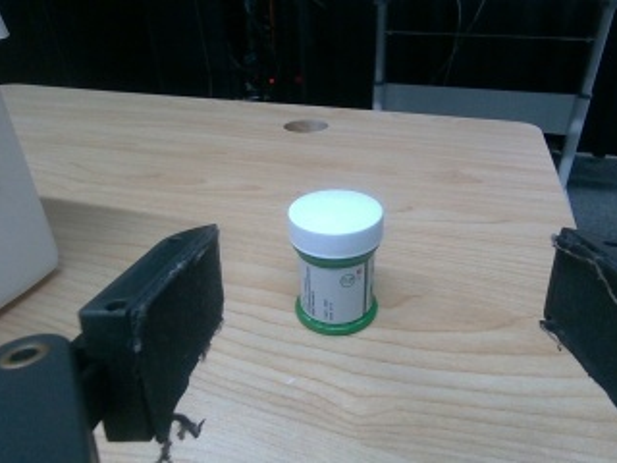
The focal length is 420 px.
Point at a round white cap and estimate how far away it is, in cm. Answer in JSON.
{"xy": [336, 217], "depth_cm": 16.9}
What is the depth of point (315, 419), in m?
0.150
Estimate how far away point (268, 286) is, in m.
0.216
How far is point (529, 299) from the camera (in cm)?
20.8
